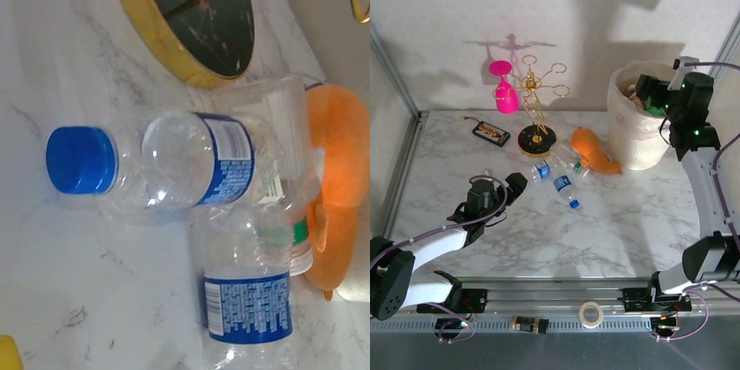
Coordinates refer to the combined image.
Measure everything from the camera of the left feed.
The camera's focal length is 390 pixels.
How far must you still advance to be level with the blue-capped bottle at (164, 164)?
11.5 centimetres

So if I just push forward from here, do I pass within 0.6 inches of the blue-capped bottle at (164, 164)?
No

